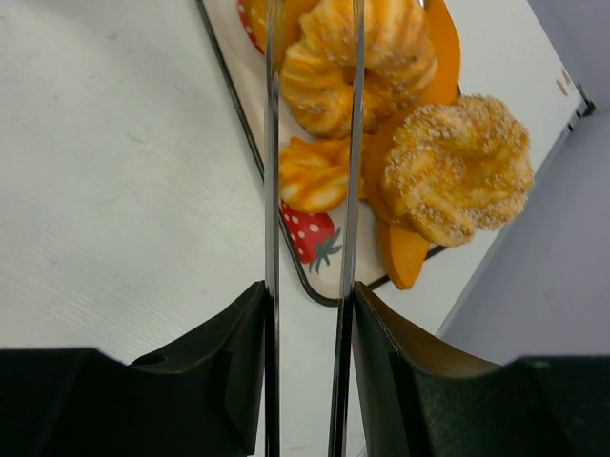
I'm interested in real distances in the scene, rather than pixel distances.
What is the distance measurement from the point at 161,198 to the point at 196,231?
0.136 ft

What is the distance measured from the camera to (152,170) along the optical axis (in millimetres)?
319

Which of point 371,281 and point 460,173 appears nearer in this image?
point 460,173

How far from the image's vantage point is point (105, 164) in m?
0.304

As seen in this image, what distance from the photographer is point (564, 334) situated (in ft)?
1.328

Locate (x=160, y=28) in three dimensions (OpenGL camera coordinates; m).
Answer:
(-0.129, 0.175, -0.314)

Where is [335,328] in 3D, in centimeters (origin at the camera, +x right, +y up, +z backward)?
(2.4, -10.2, -40.5)

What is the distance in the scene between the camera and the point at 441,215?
27.8cm

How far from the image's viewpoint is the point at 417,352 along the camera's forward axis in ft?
0.267

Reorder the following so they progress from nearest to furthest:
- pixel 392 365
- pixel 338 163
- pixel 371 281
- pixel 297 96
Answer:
pixel 392 365
pixel 297 96
pixel 338 163
pixel 371 281

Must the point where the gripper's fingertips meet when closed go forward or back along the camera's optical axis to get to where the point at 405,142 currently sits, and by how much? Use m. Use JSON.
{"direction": "forward", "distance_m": 0.121}

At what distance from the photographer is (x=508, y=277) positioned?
0.501 metres

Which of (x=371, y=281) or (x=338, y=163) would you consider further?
(x=371, y=281)

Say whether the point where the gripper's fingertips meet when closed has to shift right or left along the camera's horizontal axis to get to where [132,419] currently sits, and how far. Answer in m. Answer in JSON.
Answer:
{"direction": "left", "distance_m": 0.020}

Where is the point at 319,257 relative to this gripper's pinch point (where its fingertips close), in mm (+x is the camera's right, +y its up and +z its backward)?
(9, -6, -238)

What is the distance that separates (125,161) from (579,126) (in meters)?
0.649

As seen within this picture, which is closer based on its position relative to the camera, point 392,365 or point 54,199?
point 392,365

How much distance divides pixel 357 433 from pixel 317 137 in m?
0.332

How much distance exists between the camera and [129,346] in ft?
1.049

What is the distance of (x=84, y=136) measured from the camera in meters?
0.297

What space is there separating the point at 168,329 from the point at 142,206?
0.366ft

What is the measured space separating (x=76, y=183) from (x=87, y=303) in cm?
9.8

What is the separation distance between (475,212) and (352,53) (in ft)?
0.506

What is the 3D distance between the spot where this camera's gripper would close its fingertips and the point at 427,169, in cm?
16.1

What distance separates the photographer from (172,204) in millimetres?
328

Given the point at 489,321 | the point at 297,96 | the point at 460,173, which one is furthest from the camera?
the point at 489,321

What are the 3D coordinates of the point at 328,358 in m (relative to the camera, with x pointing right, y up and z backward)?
(0.017, -0.134, -0.403)
